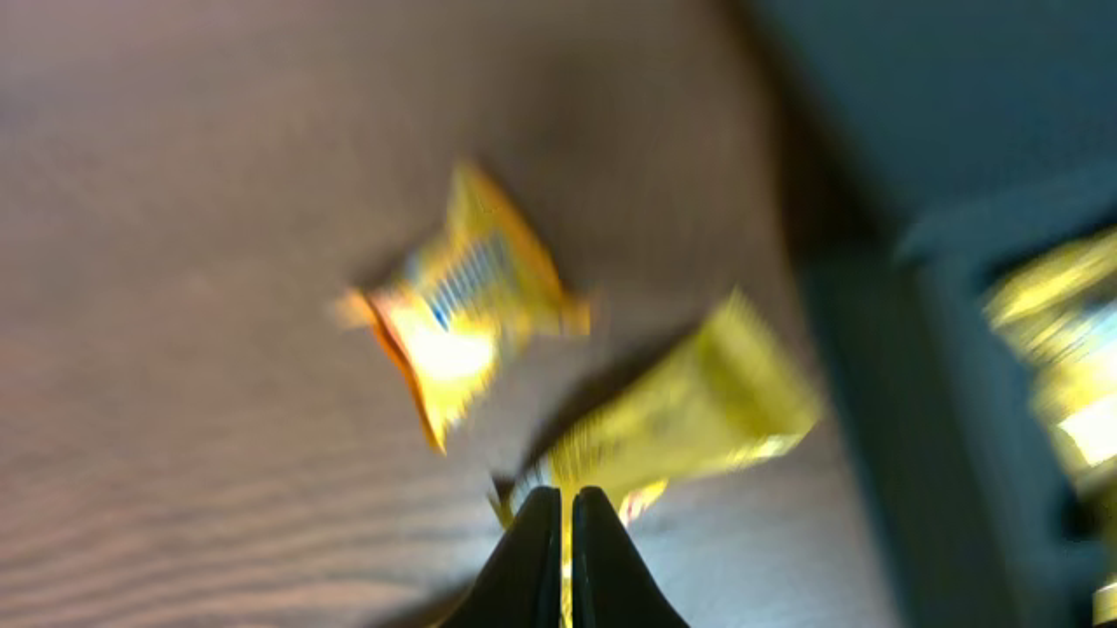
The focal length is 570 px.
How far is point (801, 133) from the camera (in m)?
0.20
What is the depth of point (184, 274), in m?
0.22
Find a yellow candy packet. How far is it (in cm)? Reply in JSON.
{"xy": [475, 295], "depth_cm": 17.3}
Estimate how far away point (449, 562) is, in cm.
21.3
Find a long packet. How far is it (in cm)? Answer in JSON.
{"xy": [1053, 304], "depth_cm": 17.0}
